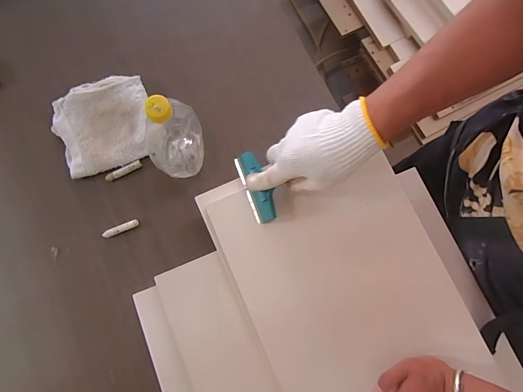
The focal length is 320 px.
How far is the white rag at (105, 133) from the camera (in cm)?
57.0
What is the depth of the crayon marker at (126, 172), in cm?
56.0
